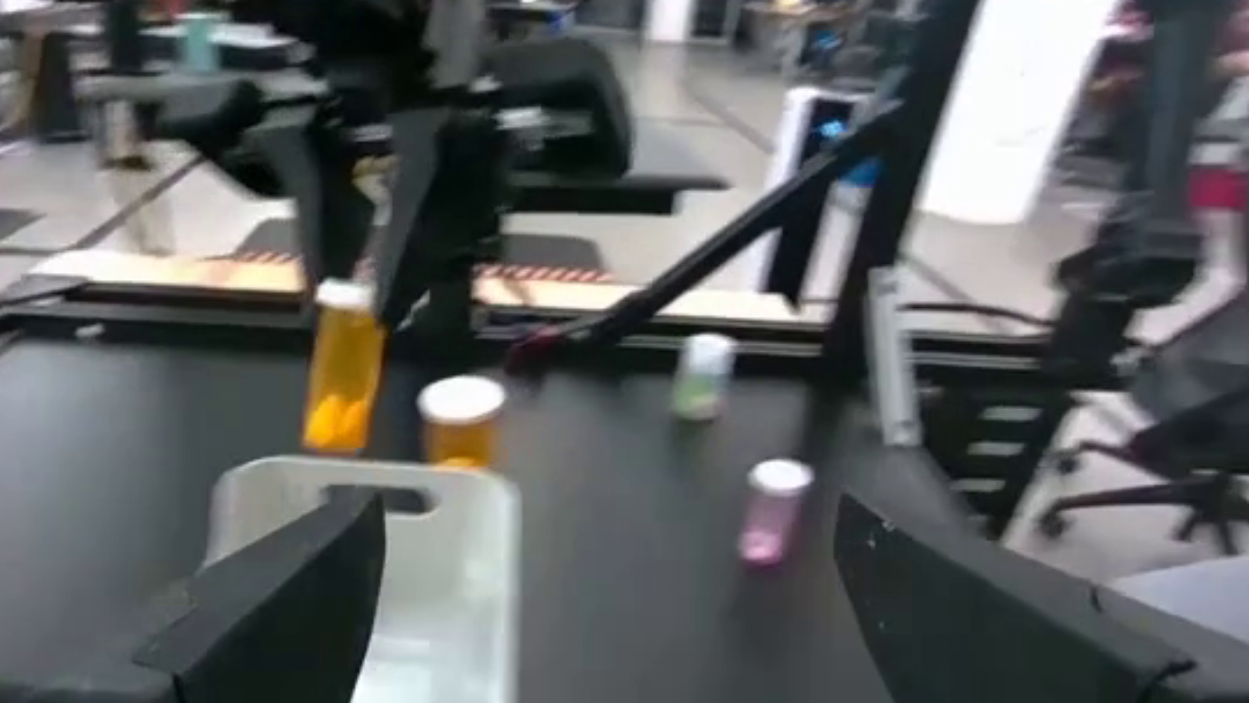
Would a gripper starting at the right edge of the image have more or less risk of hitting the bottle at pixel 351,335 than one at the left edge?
Less.
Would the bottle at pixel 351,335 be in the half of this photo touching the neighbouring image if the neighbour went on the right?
No.
